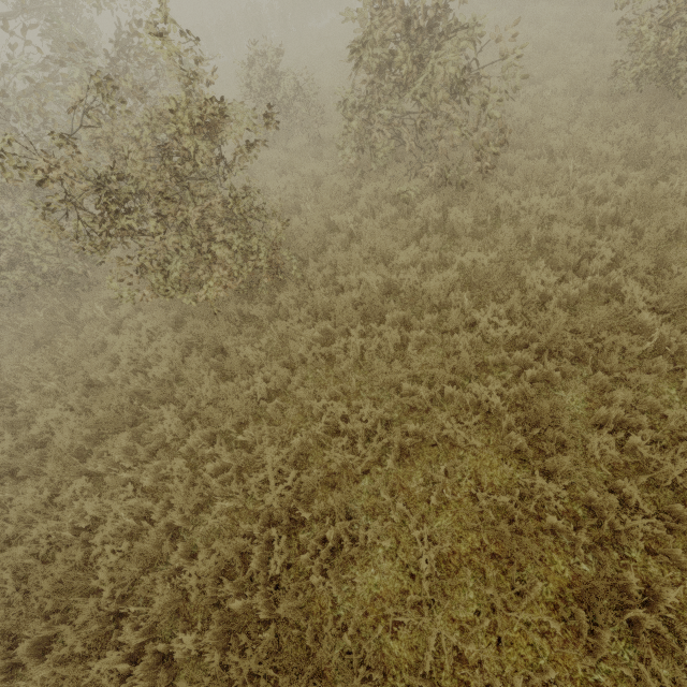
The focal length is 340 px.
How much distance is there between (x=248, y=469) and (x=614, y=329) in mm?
5819

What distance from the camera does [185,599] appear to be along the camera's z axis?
436cm

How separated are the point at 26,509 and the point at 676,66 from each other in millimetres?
12992

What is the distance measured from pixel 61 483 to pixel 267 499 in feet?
13.6

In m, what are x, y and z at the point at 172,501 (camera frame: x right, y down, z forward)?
(-2.34, 2.16, 4.69)

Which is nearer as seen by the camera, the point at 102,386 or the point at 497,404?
the point at 497,404

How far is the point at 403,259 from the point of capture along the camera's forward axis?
245 inches

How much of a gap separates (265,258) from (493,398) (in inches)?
161

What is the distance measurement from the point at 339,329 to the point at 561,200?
498 cm

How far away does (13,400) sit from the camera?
6242 mm

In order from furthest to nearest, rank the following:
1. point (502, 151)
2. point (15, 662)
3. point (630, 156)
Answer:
point (502, 151), point (630, 156), point (15, 662)

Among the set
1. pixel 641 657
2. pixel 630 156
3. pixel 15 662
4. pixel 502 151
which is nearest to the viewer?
pixel 641 657

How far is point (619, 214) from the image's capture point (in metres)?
6.02

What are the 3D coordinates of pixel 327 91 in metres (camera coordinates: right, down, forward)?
(-0.53, -8.65, 11.80)

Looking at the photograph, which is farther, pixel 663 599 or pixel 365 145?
pixel 365 145

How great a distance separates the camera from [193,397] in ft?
19.1

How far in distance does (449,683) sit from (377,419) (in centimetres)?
282

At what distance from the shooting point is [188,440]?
521cm

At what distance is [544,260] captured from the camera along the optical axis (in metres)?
5.68

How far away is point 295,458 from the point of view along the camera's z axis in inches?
196

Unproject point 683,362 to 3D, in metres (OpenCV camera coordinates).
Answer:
(4.53, 0.25, 4.58)

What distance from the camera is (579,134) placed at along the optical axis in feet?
22.5

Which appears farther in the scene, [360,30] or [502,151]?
[502,151]
